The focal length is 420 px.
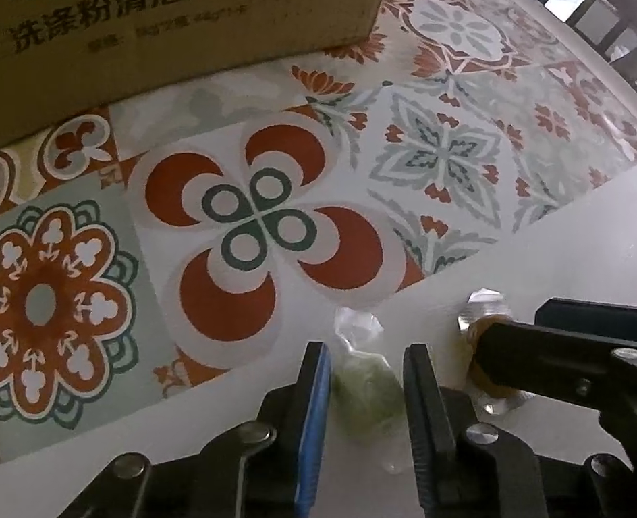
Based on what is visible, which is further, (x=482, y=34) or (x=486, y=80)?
(x=482, y=34)

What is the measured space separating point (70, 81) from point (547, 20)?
0.36m

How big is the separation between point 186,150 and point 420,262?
106mm

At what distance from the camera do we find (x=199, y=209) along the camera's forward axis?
0.15m

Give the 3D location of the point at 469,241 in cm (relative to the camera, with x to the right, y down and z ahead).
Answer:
(6.2, -0.7, 16.1)

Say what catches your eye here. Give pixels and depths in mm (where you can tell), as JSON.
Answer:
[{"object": "orange snack", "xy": [483, 323]}, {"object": "white table", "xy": [573, 231], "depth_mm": 173}, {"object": "patterned tile mat", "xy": [237, 212], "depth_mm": 154}]

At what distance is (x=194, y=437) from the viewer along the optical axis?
11.6cm

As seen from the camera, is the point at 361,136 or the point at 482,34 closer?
the point at 361,136

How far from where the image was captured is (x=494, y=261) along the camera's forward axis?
0.16m

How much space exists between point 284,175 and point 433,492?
0.13 m

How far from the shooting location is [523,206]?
0.572ft

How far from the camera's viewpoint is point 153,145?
0.537ft

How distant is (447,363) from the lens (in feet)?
0.45

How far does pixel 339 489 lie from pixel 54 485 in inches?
3.71

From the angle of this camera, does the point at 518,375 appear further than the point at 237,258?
No

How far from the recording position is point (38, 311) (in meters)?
0.13

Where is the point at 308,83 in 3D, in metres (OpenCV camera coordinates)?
(-0.006, -0.086, 0.191)

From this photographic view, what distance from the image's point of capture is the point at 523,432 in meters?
0.13
